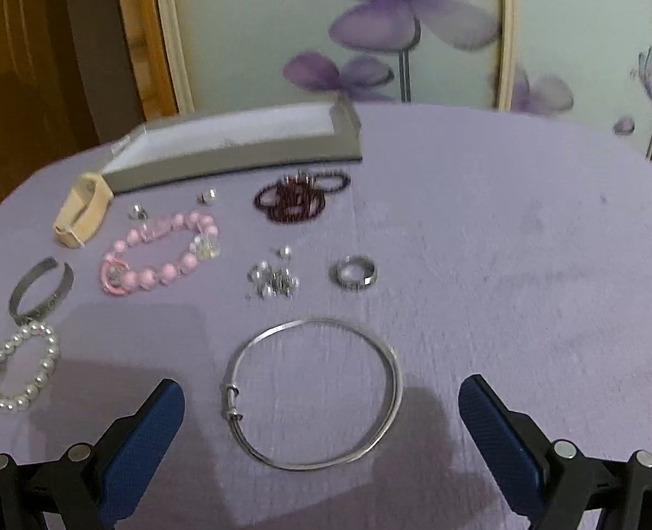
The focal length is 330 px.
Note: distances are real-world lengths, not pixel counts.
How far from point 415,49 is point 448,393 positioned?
810mm

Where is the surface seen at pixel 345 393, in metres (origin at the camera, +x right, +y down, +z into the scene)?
(0.008, 0.050, 0.125)

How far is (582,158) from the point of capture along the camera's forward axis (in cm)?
31.4

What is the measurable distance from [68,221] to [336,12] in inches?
27.79

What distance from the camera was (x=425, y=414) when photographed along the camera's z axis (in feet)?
0.38

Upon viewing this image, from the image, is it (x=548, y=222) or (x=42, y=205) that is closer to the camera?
(x=548, y=222)

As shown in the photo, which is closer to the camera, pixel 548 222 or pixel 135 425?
pixel 135 425

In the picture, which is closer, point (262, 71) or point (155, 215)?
point (155, 215)

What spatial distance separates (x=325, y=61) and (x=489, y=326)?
0.76m

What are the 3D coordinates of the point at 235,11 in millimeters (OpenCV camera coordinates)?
(-207, -598, 595)

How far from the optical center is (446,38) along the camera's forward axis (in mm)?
641

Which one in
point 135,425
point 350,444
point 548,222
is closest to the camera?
point 135,425

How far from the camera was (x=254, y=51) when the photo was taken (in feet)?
2.20

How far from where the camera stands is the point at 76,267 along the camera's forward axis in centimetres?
20.4

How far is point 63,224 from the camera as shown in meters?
0.22

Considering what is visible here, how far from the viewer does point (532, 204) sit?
0.23m

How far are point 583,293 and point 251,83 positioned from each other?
31.74 inches

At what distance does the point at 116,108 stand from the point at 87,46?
1.865 feet

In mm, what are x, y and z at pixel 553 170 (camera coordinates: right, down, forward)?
(234, -102, 279)

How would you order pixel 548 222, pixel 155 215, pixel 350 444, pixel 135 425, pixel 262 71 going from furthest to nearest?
pixel 262 71
pixel 155 215
pixel 548 222
pixel 350 444
pixel 135 425

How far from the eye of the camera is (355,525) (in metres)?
0.09

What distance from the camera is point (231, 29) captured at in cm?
62.7

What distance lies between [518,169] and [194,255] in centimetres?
29.0
